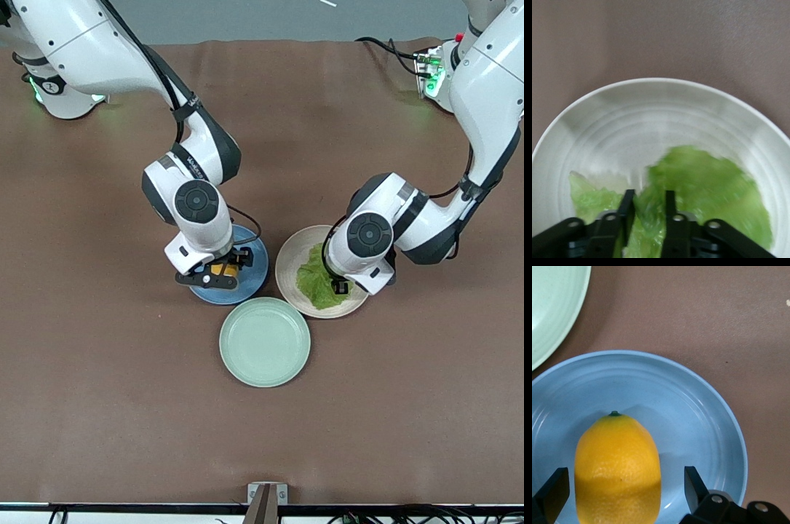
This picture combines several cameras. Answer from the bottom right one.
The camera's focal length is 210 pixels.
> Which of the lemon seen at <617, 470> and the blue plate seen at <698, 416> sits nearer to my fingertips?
the lemon
